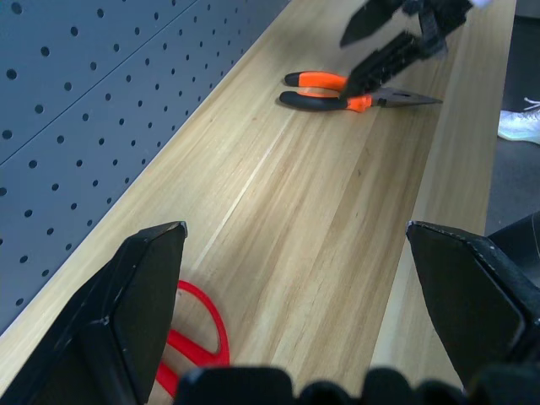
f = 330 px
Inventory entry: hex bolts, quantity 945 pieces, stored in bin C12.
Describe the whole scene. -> A pair of pliers with orange and black handles lies on a light wooden tabletop, with a black gripper just above it. A red-handled tool is partly visible near the bottom, between the dark jaws of the gripper closest to the camera. A blue-grey panel with rows of holes runs along the left side, and part of a white shoe shows on the right.
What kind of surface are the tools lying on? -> They are lying on a light-coloured wooden surface.
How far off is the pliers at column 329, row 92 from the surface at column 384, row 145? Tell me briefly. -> roughly 3.7 inches
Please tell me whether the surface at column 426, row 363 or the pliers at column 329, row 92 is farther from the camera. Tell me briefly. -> That would be the pliers at column 329, row 92.
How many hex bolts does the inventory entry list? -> 945 pieces
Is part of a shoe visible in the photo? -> Yes, part of a white shoe is visible at the right edge.
